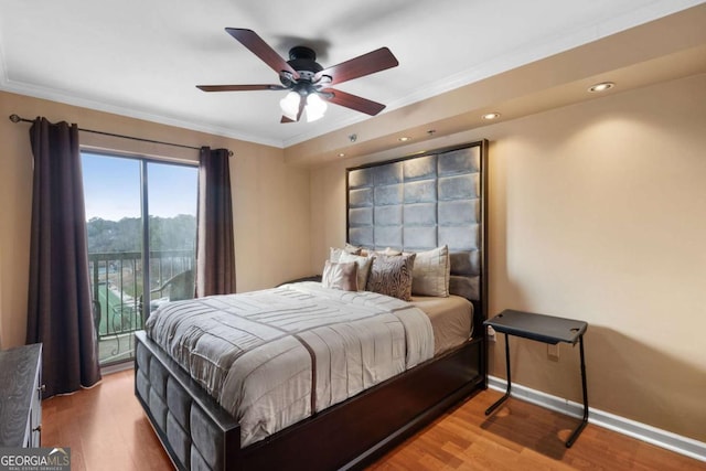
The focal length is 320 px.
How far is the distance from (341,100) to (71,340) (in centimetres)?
304

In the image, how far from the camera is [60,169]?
110 inches

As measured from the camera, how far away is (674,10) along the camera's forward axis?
68.0 inches

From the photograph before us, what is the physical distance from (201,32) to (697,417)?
3904 mm

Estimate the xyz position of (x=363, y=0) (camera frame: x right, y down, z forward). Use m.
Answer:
(0.06, -1.27, 1.75)

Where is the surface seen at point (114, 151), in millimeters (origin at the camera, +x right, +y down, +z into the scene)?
(-2367, -831, 3221)

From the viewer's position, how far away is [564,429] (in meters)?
2.30

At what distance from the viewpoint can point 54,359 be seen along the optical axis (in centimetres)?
276

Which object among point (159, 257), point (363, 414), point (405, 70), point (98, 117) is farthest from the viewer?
point (159, 257)

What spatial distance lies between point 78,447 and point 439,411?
246cm

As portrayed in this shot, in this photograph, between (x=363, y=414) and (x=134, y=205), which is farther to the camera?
(x=134, y=205)

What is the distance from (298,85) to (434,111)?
1.22m

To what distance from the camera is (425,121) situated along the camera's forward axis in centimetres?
284

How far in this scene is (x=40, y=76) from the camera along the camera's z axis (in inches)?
99.9

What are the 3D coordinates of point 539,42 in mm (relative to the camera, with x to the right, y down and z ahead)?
(1225, -1265, 2129)

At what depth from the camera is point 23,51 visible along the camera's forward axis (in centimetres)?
219

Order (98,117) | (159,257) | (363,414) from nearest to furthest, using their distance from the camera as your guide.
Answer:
(363,414)
(98,117)
(159,257)

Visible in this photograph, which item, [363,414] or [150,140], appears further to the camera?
[150,140]

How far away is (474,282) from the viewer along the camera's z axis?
2.92 m

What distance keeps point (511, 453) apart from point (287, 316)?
5.48 ft

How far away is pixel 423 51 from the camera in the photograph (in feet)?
7.36

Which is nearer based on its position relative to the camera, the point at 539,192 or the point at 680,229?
the point at 680,229

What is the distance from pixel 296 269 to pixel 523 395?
310 centimetres
